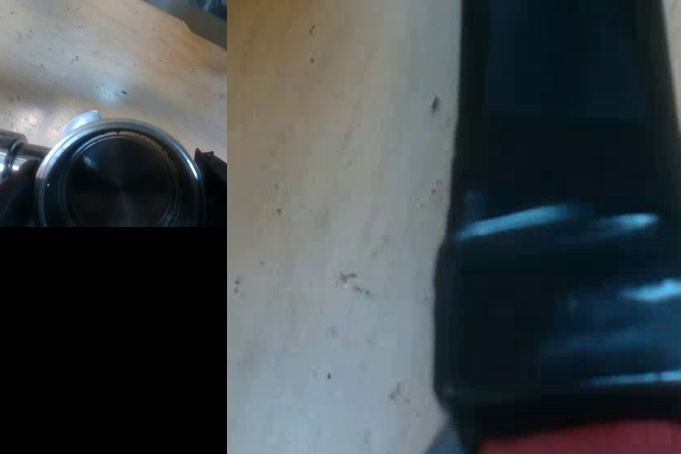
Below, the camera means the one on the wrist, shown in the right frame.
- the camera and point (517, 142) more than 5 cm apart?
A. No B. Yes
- B
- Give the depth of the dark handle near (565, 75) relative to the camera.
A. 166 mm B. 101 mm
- B
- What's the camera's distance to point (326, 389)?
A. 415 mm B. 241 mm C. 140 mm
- B
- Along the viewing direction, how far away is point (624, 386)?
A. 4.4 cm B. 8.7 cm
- B
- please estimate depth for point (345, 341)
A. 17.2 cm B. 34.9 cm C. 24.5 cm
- C
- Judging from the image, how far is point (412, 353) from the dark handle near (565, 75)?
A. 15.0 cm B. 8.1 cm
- A
